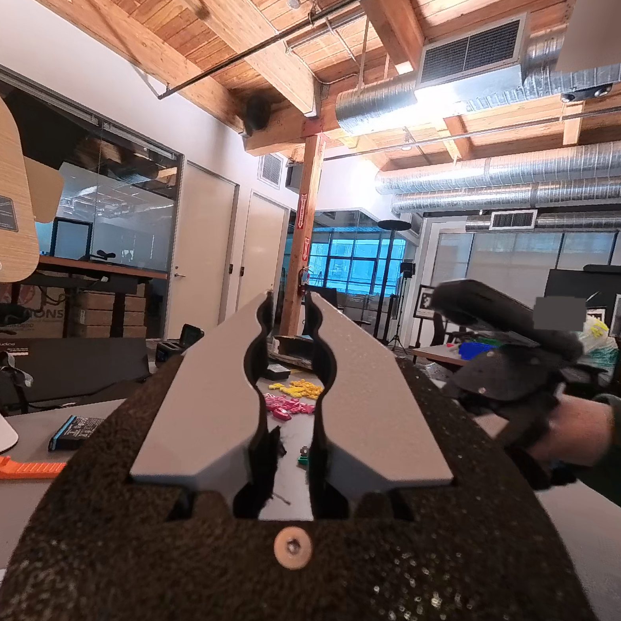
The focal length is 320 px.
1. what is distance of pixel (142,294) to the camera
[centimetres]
Approximately 392.3 cm.
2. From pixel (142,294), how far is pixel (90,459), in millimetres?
Approximately 4409 mm.
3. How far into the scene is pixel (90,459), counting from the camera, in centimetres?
Approximately 6.1 cm.
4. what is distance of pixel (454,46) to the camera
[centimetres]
Approximately 252.5 cm.
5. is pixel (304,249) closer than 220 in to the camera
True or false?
True.
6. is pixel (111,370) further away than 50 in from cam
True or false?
False.
